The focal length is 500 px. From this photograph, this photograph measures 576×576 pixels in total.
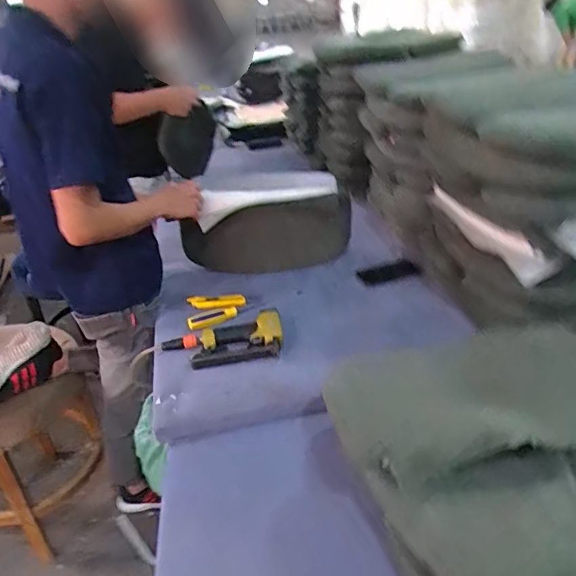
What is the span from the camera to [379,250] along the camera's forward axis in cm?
135.9

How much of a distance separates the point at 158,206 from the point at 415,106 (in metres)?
0.609

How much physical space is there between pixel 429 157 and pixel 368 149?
0.542 metres

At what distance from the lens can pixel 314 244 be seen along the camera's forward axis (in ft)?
4.508

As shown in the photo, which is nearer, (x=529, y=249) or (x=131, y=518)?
(x=529, y=249)

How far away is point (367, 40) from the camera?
148.8 centimetres

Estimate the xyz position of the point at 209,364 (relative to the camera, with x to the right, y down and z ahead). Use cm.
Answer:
(-16.3, 16.0, 104.3)

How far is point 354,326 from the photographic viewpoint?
1115mm

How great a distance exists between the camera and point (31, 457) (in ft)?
6.266

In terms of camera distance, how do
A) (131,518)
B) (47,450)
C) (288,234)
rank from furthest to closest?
(47,450), (131,518), (288,234)

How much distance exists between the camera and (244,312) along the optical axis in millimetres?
1178

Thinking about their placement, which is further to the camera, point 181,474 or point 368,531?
point 181,474

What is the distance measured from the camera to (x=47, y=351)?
1.320 metres

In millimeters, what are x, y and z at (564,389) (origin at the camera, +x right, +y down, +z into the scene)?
(402, 148, 730)

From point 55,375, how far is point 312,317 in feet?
2.398

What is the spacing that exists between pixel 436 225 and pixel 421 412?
2.033 ft

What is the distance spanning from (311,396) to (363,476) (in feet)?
0.978

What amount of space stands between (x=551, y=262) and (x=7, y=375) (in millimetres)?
1257

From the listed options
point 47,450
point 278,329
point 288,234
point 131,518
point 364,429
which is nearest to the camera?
point 364,429

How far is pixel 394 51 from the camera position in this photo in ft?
4.902

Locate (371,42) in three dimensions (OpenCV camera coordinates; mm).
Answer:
(246, -722, 1476)

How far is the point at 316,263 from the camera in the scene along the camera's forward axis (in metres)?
1.406

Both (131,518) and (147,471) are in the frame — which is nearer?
(147,471)
